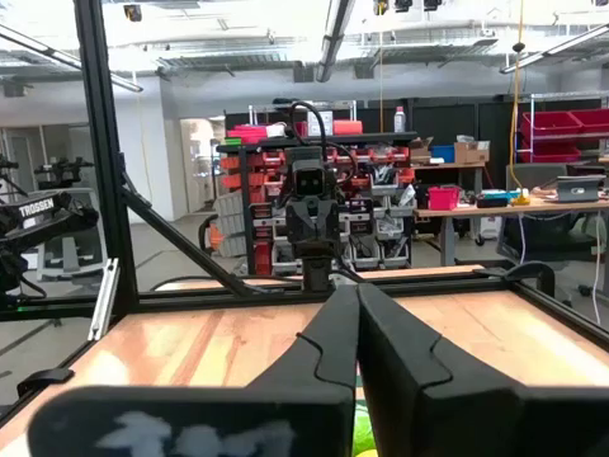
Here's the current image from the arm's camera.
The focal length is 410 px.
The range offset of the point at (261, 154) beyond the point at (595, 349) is 2.1m.
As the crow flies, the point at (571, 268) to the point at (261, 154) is 2.7m.
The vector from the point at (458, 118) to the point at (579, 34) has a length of 1.7m.
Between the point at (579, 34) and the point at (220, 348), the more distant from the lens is the point at (579, 34).
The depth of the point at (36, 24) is 4.0m.
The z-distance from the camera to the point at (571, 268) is 3.3m.
